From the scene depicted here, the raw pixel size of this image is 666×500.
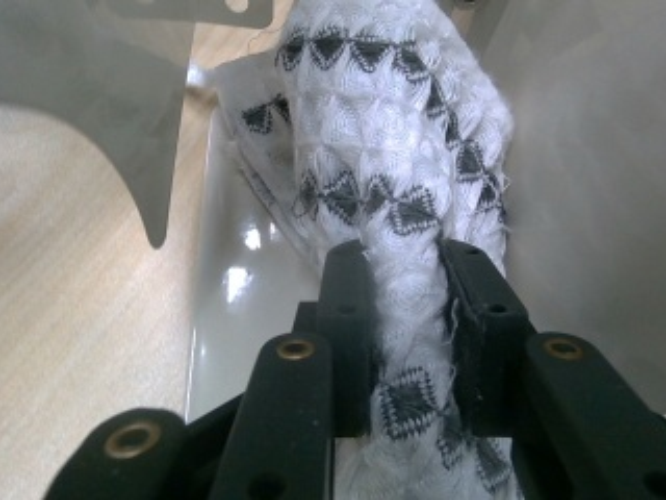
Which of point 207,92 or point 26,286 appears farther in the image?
point 207,92

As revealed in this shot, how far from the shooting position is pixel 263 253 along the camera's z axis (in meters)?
0.129

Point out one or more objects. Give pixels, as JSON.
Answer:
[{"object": "white knitted cloth", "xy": [386, 157]}]

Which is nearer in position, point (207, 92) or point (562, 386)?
point (562, 386)

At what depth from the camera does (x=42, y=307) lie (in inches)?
4.55

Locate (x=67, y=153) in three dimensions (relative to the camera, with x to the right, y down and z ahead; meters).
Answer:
(-0.078, -0.028, 0.136)

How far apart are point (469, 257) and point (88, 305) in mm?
94

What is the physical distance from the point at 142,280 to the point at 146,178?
3.2cm

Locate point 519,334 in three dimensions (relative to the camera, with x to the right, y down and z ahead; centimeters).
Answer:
(3.0, 1.4, 7.2)

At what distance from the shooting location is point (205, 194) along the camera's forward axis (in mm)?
136

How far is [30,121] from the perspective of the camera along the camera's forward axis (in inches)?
5.50

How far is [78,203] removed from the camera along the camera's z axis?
13.0 centimetres

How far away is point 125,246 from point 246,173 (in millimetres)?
38

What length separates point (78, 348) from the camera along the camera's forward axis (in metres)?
0.112

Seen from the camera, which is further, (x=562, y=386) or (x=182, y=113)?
(x=182, y=113)

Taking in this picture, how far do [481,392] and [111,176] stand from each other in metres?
0.117

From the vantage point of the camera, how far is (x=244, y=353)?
116mm

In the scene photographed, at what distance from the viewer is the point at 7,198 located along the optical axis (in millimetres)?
127
